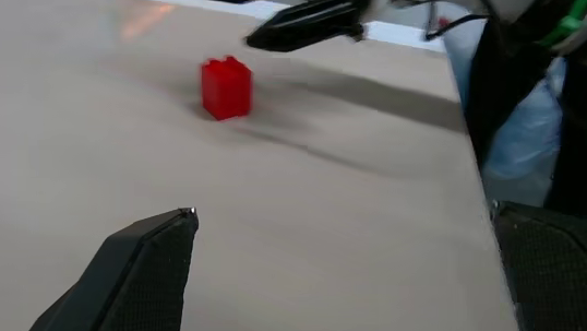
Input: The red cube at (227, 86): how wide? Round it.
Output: About 0.04 metres.
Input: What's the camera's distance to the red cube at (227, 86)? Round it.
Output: About 0.34 metres.
